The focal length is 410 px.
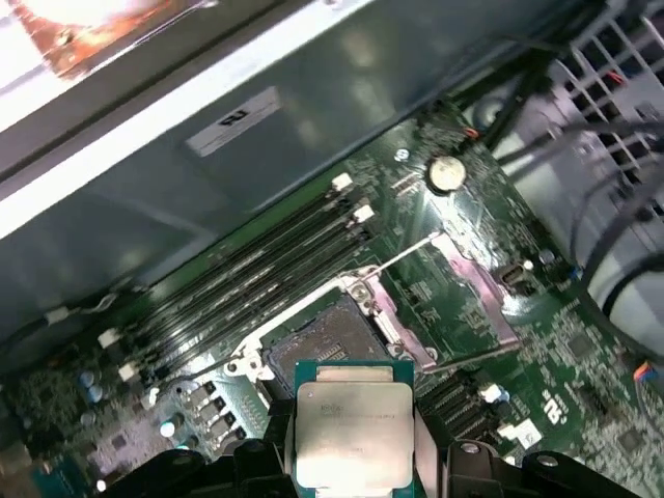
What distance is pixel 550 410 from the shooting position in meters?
0.228

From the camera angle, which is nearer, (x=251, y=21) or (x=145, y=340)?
(x=251, y=21)

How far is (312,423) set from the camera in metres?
0.149

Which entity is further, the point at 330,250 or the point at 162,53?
the point at 330,250

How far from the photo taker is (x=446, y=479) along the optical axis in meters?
0.101

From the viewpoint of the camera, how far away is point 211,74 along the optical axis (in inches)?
3.37

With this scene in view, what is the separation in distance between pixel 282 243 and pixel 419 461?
13.1 cm

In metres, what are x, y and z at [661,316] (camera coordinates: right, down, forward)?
(0.200, 0.038, 0.245)

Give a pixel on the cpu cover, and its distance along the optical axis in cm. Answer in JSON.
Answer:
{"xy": [480, 282], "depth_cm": 23.2}

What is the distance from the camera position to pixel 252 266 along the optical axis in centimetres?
22.8

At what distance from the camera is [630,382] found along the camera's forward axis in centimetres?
22.9

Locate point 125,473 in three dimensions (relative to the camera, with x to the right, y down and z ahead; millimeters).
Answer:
(-113, 121, 224)

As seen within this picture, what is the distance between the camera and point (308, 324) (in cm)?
22.7

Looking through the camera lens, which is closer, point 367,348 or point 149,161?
point 149,161

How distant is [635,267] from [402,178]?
151mm

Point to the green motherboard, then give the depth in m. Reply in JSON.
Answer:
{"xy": [581, 342], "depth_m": 0.231}

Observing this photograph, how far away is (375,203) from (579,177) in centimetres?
13.0

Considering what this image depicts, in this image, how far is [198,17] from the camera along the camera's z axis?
0.279ft

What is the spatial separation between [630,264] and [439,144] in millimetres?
138
